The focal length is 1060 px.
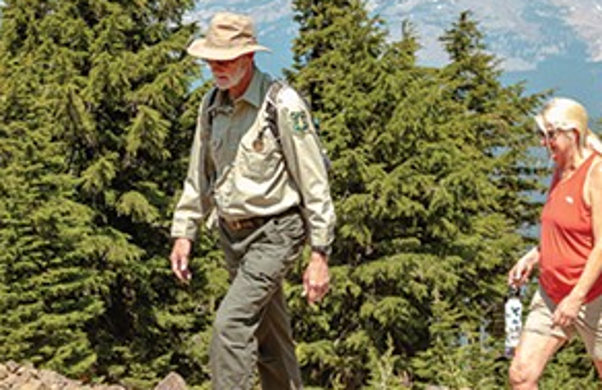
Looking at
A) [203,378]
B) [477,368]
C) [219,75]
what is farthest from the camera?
[203,378]

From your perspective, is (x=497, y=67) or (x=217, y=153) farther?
(x=497, y=67)

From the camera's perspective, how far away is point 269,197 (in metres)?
6.30

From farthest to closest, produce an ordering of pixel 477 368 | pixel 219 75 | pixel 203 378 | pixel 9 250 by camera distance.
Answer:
1. pixel 203 378
2. pixel 9 250
3. pixel 477 368
4. pixel 219 75

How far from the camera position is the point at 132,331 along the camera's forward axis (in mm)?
26228

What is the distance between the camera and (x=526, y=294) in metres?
34.8

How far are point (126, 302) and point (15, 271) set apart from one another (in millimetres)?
5715

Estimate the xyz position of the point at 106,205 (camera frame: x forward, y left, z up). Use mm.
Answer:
(25278, 4467, -235)

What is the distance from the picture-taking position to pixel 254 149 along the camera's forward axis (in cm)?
625

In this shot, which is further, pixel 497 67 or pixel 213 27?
pixel 497 67

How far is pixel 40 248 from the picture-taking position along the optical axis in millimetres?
22273

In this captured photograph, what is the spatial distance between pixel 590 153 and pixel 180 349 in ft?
66.9

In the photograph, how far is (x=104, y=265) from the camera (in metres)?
24.7

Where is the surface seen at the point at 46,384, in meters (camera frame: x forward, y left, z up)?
(8.54, 1.96, -1.47)

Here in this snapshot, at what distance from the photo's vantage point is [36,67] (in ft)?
88.5

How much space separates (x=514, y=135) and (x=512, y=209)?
2.54 meters

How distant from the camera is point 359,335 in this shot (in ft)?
78.7

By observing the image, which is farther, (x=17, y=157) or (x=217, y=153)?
(x=17, y=157)

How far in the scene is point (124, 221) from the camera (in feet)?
85.3

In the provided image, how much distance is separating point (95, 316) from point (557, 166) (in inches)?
758

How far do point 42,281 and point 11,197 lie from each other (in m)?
1.83

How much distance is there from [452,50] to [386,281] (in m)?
13.5

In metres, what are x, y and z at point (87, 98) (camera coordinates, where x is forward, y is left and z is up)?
(24.79, 4.80, 2.20)
